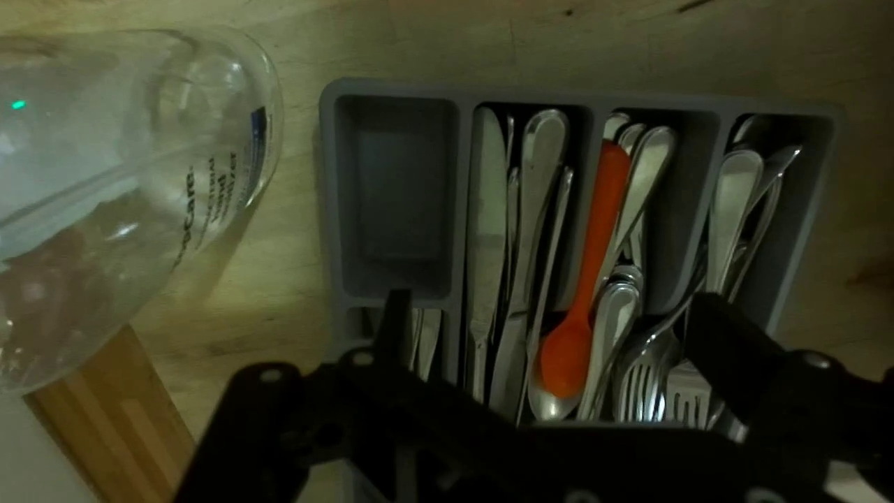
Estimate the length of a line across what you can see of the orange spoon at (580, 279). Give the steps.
Actual size: about 15.9 cm
Edges: (556, 396), (610, 142)
Apparent size = sqrt((610 - 556)^2 + (396 - 142)^2) = 260 px
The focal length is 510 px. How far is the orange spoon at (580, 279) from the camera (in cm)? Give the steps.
Distance = focal length * actual size / apparent size = 510 * 15.9 / 260 = 31.2 cm
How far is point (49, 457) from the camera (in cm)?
129.4
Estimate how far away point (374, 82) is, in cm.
23.0
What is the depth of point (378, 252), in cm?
31.7
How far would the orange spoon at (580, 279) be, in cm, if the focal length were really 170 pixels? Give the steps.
Distance = focal length * actual size / apparent size = 170 * 15.9 / 260 = 10.4 cm
